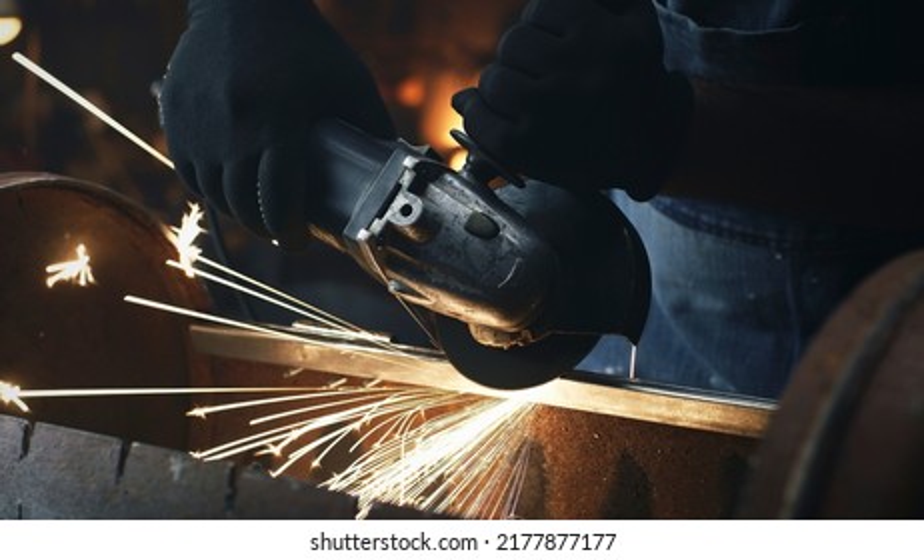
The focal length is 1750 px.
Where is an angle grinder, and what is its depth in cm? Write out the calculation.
Location: (483, 253)
Edges: (315, 169), (639, 333)
Span in pixels = √((639 - 315)² + (333 - 169)²) = 363 px
Real span ≈ 21.1 cm
Depth = focal length × real span / span in pixels = 1750 × 21.1 / 363 = 101.7 cm
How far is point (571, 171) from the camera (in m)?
1.04
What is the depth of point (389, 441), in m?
1.23
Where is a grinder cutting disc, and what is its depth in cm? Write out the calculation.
Location: (575, 297)
Edges: (493, 387), (621, 213)
Span in pixels = √((621 - 493)² + (387 - 213)²) = 216 px
Real span ≈ 13.0 cm
Depth = focal length × real span / span in pixels = 1750 × 13.0 / 216 = 105.3 cm
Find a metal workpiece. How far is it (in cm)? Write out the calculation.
Location: (451, 379)
Edges: (195, 339), (767, 419)
Span in pixels = √((767 - 195)² + (419 - 339)²) = 578 px
Real span ≈ 37.9 cm
Depth = focal length × real span / span in pixels = 1750 × 37.9 / 578 = 114.7 cm
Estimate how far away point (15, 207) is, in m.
1.15
